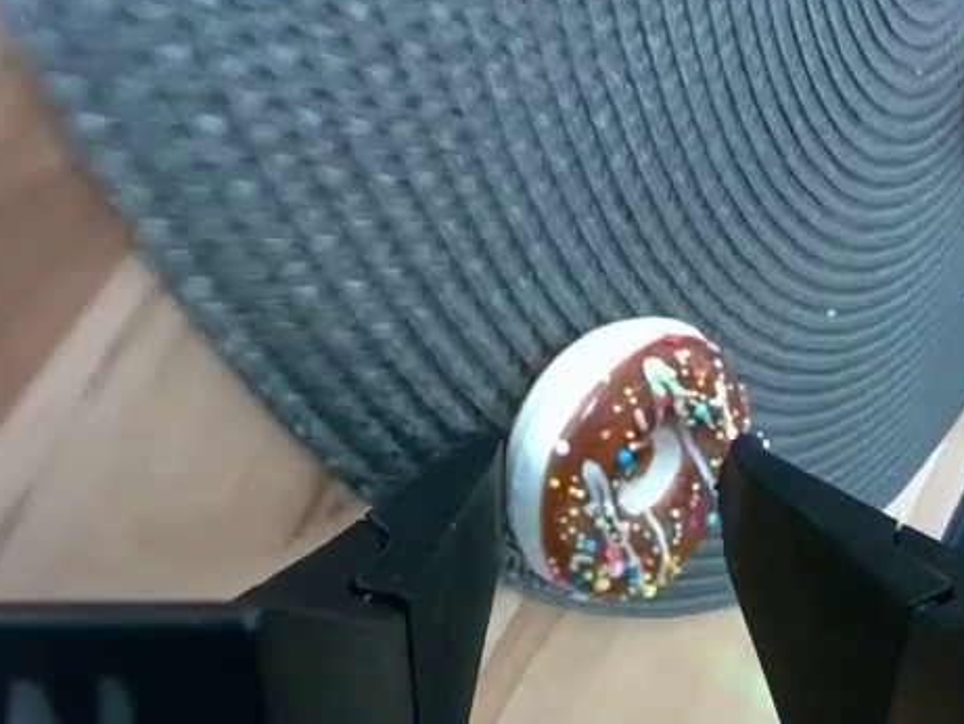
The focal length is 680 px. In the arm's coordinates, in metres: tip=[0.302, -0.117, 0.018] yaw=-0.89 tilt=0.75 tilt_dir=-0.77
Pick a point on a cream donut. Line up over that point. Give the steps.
Cream donut: at (636, 411)
Going straight down, the gripper lands at: (623, 473)
Offset right in the picture ~ 0.002 m
Offset up in the picture ~ 0.012 m
Picture right, in the arm's axes = (cos(yaw), sin(yaw)) = (cos(-0.89), sin(-0.89)) = (0.629, -0.777)
Picture up, in the arm's axes = (-sin(yaw), cos(yaw)) = (0.777, 0.629)
Move = offset right * picture right + offset up * picture up = 0.002 * (0.629, -0.777) + 0.012 * (0.777, 0.629) = (0.011, 0.006) m
New position = tip + move = (0.302, -0.117) + (0.011, 0.006) = (0.313, -0.111) m
Length of the move = sqrt(0.011**2 + 0.006**2) = 0.013 m
Already lined up (within 0.02 m)? 0.013 < 0.02, so yes
